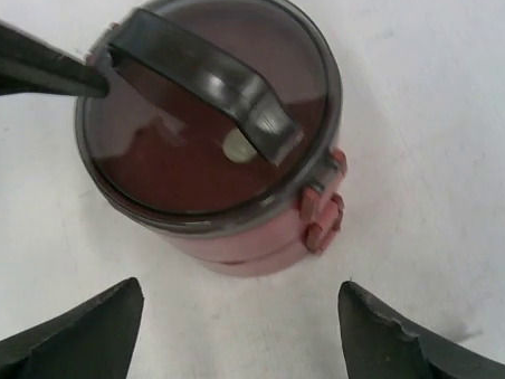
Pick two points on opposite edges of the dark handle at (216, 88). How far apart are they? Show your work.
Actual size ~ 10.7 cm
Endpoints: (113, 30), (301, 137)
Size in pixels = sqrt((301 - 113)**2 + (137 - 30)**2) = 216 px
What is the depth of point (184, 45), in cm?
19.7
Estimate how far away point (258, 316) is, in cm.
34.7
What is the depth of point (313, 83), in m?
0.22
